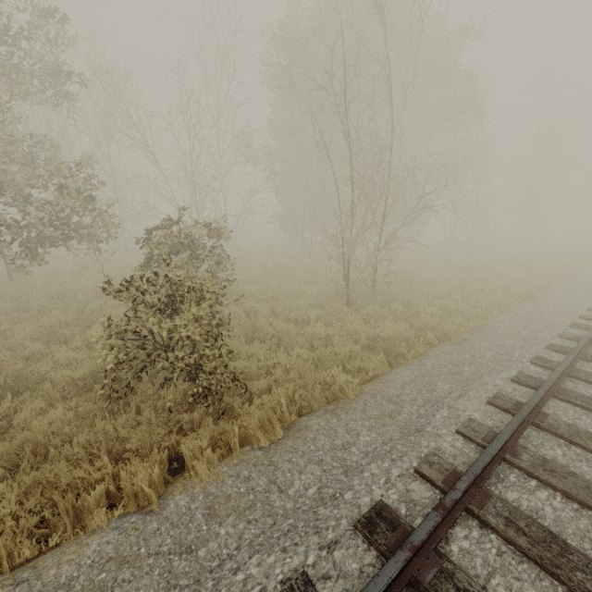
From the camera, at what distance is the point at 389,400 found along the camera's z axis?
188 inches

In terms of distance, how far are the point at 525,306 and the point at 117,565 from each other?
11.5m

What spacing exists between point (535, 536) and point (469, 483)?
582mm

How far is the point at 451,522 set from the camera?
8.96 feet

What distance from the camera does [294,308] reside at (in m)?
9.51

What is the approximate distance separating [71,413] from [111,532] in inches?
96.6

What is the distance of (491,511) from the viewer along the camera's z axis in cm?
286

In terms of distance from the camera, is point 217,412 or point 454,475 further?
point 217,412

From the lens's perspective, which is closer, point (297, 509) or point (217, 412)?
point (297, 509)

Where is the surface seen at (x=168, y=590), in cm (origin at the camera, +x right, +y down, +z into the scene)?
(-104, 240, 242)

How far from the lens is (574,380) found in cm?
512

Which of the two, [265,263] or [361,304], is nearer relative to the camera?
[361,304]

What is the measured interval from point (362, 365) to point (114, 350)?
4690 millimetres

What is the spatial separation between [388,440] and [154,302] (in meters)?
4.07

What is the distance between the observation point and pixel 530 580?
2375mm

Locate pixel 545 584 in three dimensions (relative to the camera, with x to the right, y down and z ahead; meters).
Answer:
(1.98, 2.29, 2.35)

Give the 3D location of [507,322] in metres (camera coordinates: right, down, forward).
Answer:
(5.80, 0.72, 8.12)

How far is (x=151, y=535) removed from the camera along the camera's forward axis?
2.82 meters

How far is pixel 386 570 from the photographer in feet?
7.33

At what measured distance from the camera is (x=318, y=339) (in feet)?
25.6

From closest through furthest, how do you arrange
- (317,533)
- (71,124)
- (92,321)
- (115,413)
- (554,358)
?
(317,533) < (115,413) < (554,358) < (92,321) < (71,124)

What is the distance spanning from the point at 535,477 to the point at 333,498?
2.24 metres

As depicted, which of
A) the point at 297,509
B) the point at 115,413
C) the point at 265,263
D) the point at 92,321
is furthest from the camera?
the point at 265,263
